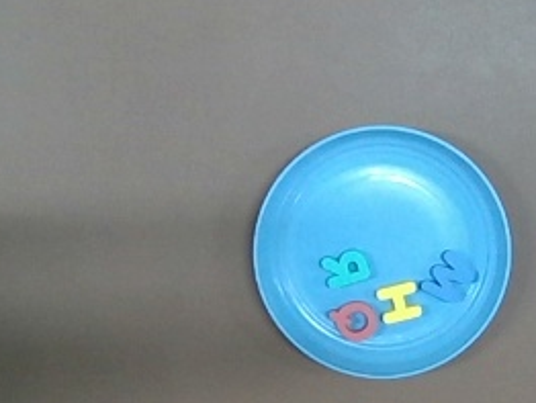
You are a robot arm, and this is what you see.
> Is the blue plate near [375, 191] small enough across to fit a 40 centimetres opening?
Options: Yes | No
Yes
